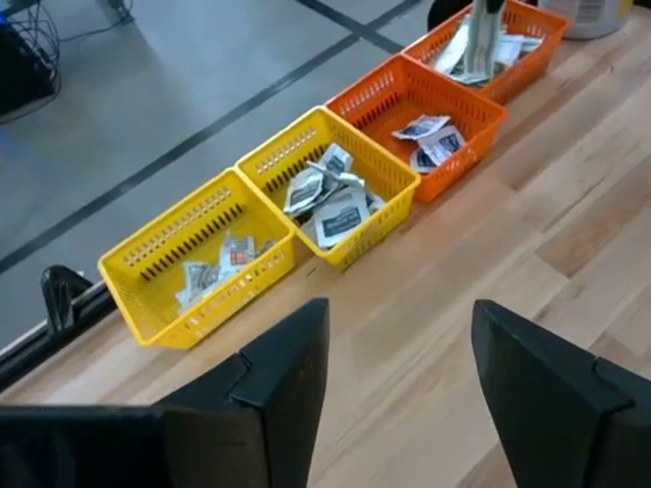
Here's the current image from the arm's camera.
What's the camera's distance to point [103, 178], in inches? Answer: It's roughly 75.8 in from the lens.
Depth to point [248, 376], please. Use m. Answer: The camera is 0.067 m from point [248, 376].
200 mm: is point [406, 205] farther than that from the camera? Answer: Yes.
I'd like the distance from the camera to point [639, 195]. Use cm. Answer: Close to 37.7 cm.
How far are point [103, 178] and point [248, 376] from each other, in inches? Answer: They're about 82.5 in apart.
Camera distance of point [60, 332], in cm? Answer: Point [60, 332] sits about 41.4 cm away.
